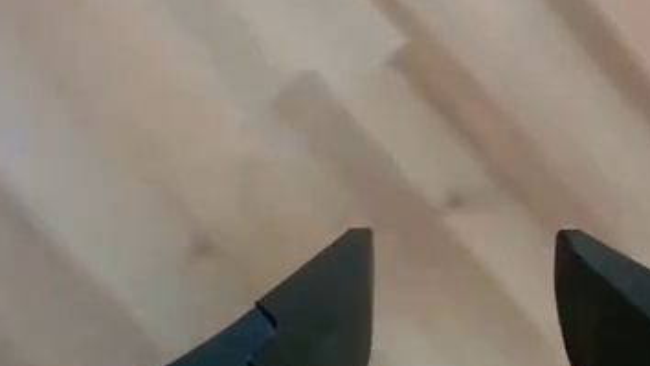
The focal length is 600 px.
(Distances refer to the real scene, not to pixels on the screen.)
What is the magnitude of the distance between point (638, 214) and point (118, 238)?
0.249m

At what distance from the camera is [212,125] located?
0.286 meters

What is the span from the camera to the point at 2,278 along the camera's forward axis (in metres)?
0.285

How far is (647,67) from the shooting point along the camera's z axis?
286 millimetres

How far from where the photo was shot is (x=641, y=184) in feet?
0.935

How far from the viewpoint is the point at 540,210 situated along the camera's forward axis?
285 millimetres

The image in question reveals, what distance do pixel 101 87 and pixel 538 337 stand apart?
0.774 feet

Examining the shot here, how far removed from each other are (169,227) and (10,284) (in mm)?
70

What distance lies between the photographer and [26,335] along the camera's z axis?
0.285 m

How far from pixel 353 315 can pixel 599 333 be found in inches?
1.44

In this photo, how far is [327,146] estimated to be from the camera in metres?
0.286

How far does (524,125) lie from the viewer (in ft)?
0.937

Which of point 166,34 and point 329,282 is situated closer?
point 329,282

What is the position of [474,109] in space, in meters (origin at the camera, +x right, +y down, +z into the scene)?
(0.073, -0.036, 0.286)

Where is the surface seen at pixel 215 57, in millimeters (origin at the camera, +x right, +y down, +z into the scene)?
(-49, -58, 286)

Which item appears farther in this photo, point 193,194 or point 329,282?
point 193,194

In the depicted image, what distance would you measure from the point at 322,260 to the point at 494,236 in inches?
8.23

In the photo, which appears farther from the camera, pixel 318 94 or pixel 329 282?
pixel 318 94

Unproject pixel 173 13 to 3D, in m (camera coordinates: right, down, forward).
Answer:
(-0.068, -0.078, 0.287)

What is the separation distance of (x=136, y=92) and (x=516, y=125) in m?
0.179

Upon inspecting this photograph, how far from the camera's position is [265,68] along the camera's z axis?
286 millimetres
